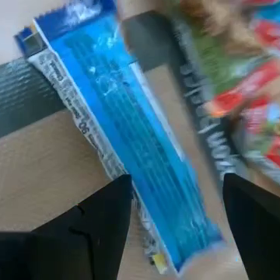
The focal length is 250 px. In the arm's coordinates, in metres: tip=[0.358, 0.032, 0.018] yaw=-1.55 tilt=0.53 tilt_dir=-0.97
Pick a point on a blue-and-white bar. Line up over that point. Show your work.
Blue-and-white bar: pixel (126, 152)
Where the gripper would land: (178, 185)
Gap right in the picture ≈ -0.023 m
Gap up in the picture ≈ 0.015 m
Picture right, in the arm's axes = (cos(yaw), sin(yaw)) = (cos(-1.55), sin(-1.55)) = (0.021, -1.000)
Picture up, in the arm's axes = (-sin(yaw), cos(yaw)) = (1.000, 0.021)
Move = gap right * picture right + gap up * picture up = -0.023 * (0.021, -1.000) + 0.015 * (1.000, 0.021) = (0.015, 0.023) m
New position = tip + move = (0.358, 0.032) + (0.015, 0.023) = (0.373, 0.055) m
Distance to move = sqrt(0.015^2 + 0.023^2) = 0.027 m
Already lined up (within 0.02 m)? 0.027 >= 0.02, so no
